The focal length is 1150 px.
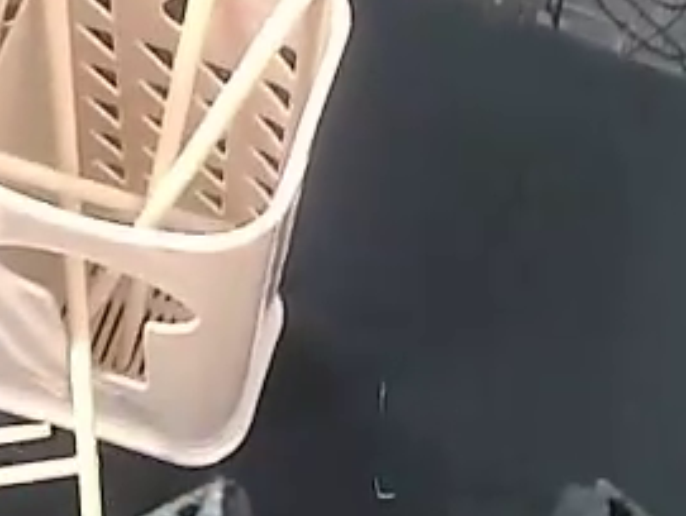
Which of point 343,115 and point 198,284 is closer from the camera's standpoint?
point 198,284

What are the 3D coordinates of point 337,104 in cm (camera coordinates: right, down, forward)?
(-0.2, -5.6, 42.7)

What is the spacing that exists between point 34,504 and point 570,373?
0.184 metres

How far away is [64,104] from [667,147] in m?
0.237

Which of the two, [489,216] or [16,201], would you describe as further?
[489,216]

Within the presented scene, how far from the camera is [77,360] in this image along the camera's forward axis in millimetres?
316

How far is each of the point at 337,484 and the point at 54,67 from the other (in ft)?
0.528

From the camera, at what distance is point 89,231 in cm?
23.8

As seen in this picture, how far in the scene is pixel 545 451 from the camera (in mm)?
382

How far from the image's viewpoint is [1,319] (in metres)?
0.300

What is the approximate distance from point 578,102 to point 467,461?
5.86 inches

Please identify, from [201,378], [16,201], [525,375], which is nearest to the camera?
[16,201]

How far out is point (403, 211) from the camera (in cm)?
41.2

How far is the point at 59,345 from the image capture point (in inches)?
12.27

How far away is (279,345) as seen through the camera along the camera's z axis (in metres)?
0.386

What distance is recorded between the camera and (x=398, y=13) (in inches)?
17.56

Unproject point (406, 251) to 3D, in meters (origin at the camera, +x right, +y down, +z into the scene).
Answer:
(0.022, -0.002, 0.406)

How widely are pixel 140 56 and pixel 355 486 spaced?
154 mm

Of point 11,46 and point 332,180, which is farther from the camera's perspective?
point 332,180

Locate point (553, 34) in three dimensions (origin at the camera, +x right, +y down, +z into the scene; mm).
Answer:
(81, -86, 451)

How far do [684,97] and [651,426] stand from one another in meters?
0.134

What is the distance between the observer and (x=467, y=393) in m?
0.387

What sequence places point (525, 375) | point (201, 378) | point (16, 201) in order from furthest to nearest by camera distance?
1. point (525, 375)
2. point (201, 378)
3. point (16, 201)
